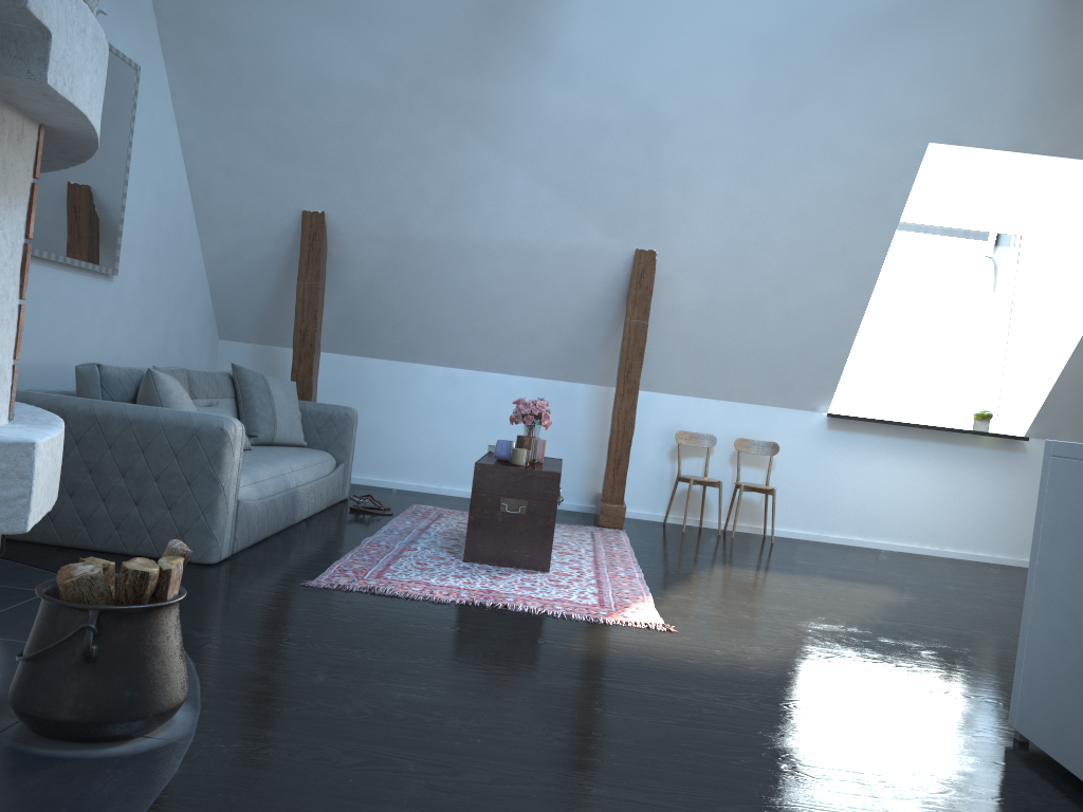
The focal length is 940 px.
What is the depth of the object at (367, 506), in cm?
575.5
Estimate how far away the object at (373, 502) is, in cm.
591.3
